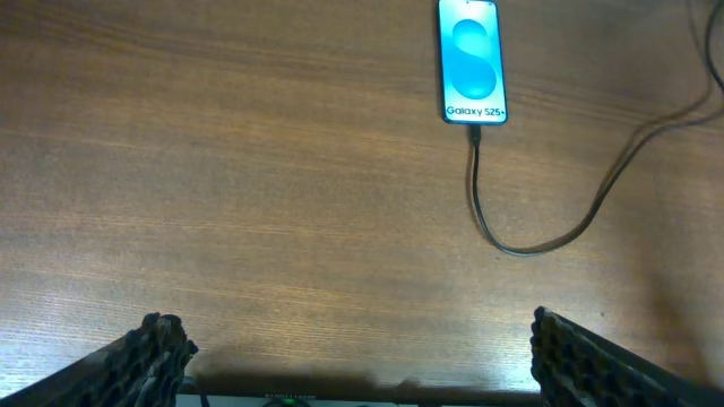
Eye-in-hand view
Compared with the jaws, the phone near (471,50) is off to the right.
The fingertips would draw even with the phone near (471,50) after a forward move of 39.4 cm.
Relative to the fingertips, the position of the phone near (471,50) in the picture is higher.
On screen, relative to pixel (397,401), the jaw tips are higher.
